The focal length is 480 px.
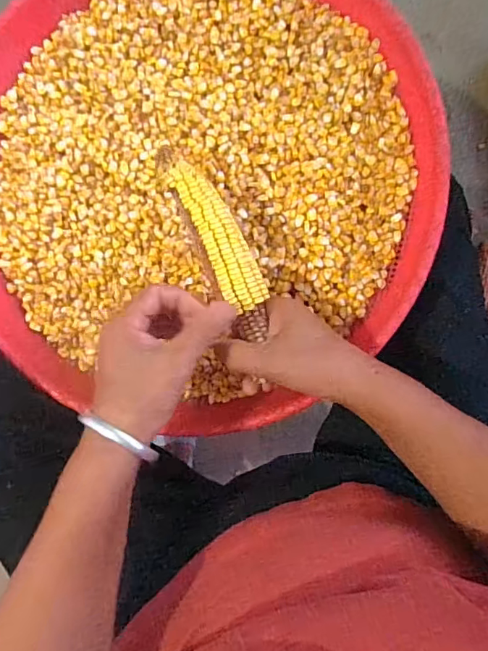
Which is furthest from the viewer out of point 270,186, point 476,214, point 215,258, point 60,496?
point 476,214

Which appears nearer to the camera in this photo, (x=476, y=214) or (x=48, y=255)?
(x=48, y=255)

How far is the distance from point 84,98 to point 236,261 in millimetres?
264

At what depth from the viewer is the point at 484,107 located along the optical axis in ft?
2.621

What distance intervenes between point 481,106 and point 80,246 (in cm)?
72.7

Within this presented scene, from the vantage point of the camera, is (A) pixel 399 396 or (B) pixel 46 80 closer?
(A) pixel 399 396

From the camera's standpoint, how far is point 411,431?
34.3cm

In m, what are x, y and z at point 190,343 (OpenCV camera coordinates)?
(-0.038, 0.012, 0.345)

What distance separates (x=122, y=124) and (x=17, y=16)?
5.63 inches

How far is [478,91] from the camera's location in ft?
2.620

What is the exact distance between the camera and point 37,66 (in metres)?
0.490

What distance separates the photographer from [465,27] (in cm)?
80.5

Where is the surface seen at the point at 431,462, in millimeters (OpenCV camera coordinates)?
(132, 95, 339)

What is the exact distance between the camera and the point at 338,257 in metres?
0.446

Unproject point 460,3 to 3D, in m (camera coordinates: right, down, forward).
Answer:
(0.387, -0.578, 0.805)

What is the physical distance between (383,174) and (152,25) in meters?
0.275

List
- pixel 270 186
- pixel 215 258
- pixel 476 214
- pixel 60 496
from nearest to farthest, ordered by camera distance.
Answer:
pixel 60 496, pixel 215 258, pixel 270 186, pixel 476 214

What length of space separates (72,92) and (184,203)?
0.717 ft

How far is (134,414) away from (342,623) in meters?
0.171

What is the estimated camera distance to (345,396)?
1.162ft

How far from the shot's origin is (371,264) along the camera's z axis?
44.5 centimetres

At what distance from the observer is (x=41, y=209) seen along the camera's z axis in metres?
0.490

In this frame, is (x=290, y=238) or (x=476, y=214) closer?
(x=290, y=238)
